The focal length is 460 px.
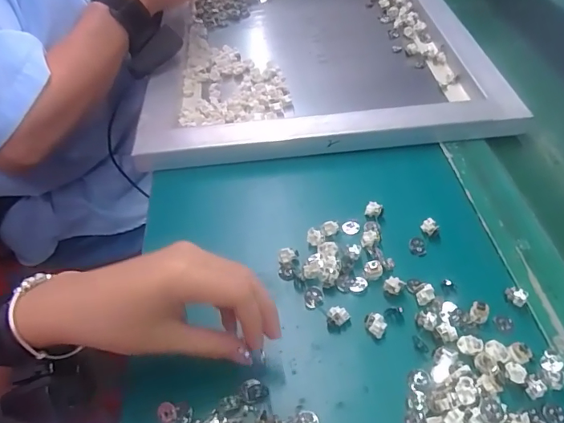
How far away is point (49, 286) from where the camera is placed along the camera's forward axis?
0.302 m

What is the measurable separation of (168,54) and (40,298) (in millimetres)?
370

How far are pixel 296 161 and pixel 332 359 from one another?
0.228 m

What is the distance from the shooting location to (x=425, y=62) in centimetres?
59.7

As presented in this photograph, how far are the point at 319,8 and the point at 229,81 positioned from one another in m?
0.264

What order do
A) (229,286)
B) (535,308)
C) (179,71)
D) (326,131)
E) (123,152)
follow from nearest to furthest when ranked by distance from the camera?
(229,286), (535,308), (326,131), (179,71), (123,152)

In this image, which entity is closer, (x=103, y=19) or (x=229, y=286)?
(x=229, y=286)

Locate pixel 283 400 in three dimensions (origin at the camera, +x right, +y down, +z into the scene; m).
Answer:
(0.002, 0.129, 0.317)

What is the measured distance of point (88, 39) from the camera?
504 mm

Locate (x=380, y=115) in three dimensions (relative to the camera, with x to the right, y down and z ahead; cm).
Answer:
(10.6, -10.3, 48.5)

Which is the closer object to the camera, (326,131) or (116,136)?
(326,131)

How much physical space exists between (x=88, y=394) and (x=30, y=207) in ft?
1.342

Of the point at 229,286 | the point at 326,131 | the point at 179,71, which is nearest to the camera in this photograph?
the point at 229,286

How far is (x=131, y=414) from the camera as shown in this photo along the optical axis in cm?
31.0

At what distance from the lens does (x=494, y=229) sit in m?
0.405

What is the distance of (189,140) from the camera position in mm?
474

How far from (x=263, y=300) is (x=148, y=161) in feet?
0.803

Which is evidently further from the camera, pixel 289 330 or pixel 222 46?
pixel 222 46

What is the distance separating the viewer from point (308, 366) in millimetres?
333

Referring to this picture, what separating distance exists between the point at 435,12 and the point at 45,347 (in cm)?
65.6

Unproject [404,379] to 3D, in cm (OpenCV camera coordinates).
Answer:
(8.6, 11.7, 32.0)

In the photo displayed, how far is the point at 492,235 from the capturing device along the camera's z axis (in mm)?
403

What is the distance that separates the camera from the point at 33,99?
0.451 meters
